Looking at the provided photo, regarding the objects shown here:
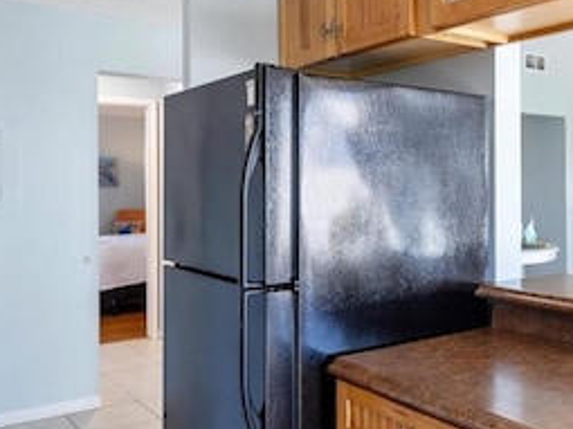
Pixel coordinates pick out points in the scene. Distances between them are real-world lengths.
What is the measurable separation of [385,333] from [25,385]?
3.06 metres

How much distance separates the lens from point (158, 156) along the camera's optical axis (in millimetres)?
5943

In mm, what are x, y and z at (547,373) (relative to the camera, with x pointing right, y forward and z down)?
(620, 1594, 382)

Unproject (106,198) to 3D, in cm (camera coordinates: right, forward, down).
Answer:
(-215, 945, -21)

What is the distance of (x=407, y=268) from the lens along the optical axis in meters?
2.02

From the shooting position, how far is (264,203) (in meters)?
1.81

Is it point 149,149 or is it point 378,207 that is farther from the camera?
point 149,149

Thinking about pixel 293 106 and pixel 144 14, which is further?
pixel 144 14

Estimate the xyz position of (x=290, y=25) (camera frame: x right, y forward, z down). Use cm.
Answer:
(3, 269, -72)

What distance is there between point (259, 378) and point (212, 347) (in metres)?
0.25

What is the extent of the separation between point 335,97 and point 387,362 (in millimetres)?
709

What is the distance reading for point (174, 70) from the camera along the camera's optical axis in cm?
479

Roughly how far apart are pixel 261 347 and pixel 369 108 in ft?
2.29

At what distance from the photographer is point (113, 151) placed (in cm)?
959

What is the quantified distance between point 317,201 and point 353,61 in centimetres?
92

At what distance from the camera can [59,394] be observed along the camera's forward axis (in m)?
4.52

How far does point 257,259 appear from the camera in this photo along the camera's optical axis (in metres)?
1.82

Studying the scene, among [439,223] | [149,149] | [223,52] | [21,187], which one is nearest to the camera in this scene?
[439,223]

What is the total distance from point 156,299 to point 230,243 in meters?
4.53

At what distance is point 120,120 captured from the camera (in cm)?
970

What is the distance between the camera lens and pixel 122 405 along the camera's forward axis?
464cm

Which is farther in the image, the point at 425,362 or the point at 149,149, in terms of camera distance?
the point at 149,149

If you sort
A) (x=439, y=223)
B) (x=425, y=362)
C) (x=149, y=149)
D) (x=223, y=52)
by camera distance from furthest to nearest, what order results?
(x=149, y=149)
(x=223, y=52)
(x=439, y=223)
(x=425, y=362)
